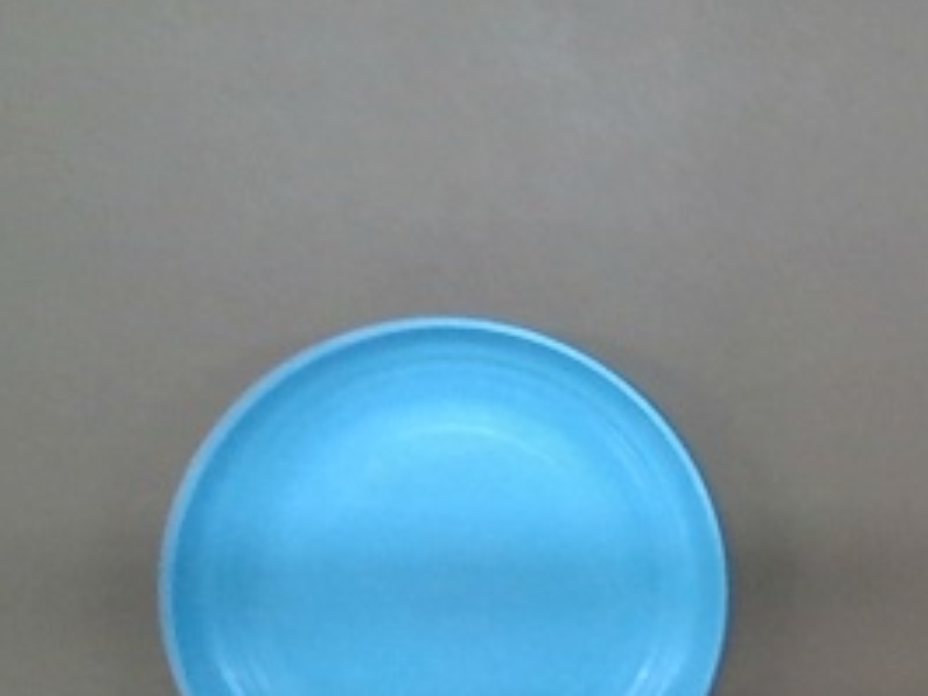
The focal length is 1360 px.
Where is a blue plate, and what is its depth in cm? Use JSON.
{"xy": [442, 568], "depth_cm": 49.6}
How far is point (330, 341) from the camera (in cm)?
46.3
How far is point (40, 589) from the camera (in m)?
0.492
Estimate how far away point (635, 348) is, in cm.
50.0
